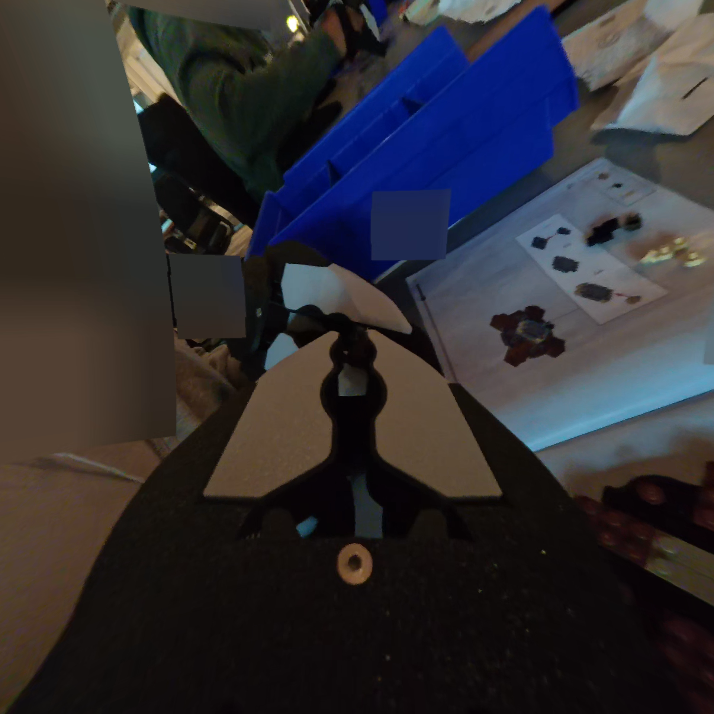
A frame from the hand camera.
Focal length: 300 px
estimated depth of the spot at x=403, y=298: 29.4 centimeters
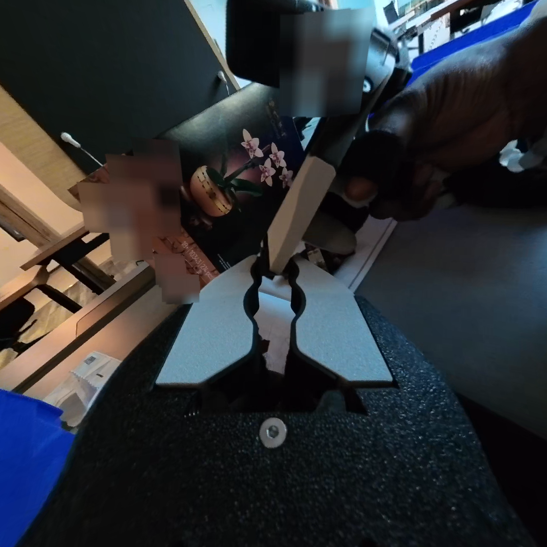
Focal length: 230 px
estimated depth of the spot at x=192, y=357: 7.1 centimeters
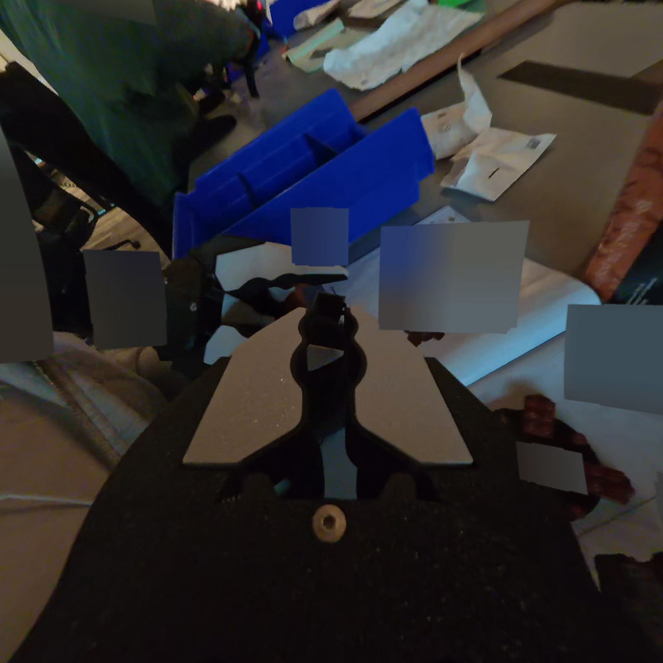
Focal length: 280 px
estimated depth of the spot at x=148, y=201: 80.9 centimeters
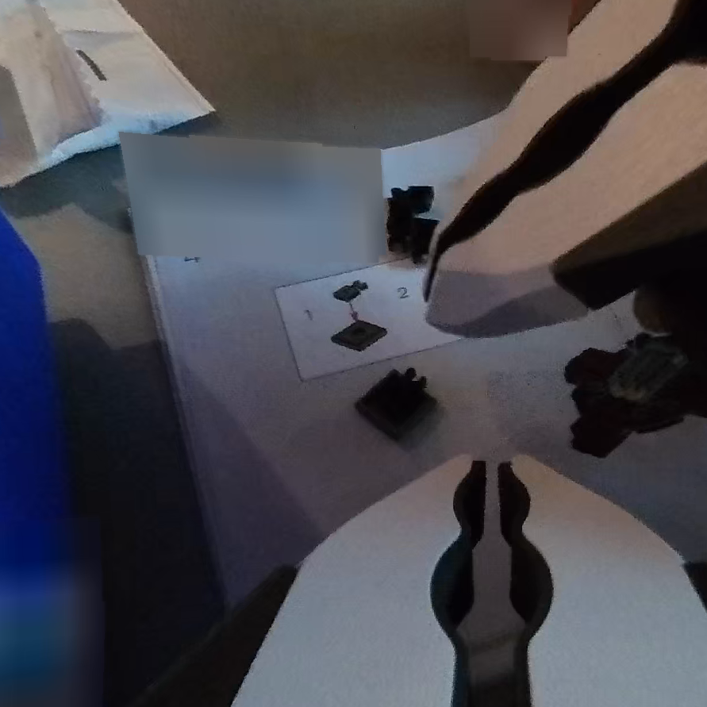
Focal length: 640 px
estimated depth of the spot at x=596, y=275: 11.7 centimeters
